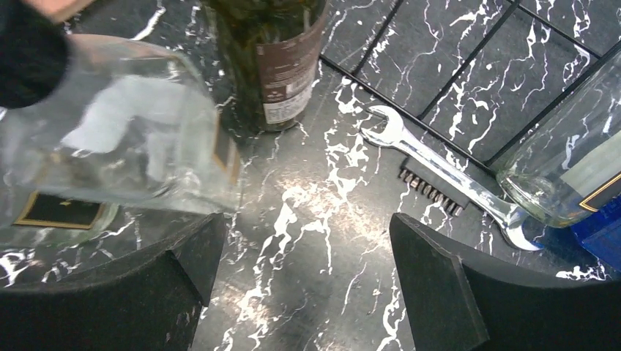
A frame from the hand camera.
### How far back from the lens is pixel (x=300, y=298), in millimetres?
In camera coordinates, pixel (x=300, y=298) has a depth of 299 mm.

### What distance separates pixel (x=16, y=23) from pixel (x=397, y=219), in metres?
The 3D distance between pixel (x=16, y=23) and pixel (x=397, y=219) comes to 0.13 m.

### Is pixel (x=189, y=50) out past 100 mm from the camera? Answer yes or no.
Yes.

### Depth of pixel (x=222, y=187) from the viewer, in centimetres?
The z-distance from the camera to pixel (x=222, y=187) is 22 cm.

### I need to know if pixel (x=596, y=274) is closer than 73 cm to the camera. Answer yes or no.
Yes.

